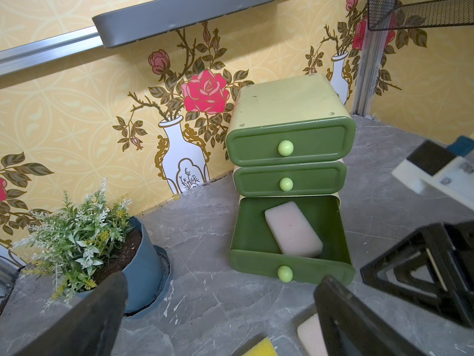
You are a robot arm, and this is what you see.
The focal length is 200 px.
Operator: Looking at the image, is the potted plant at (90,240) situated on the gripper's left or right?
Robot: left
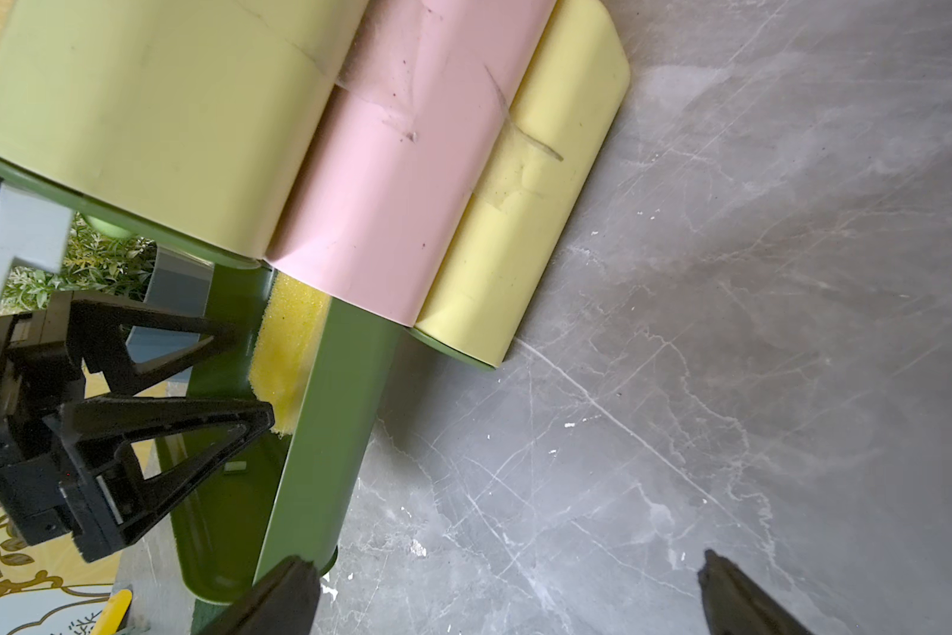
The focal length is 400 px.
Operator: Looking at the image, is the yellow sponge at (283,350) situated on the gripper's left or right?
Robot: left
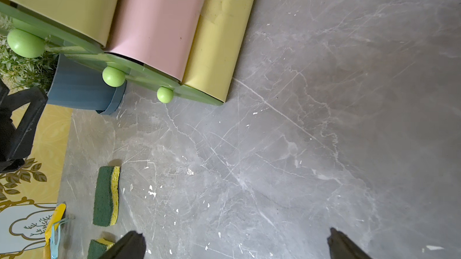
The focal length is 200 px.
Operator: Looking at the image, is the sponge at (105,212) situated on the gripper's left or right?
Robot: left
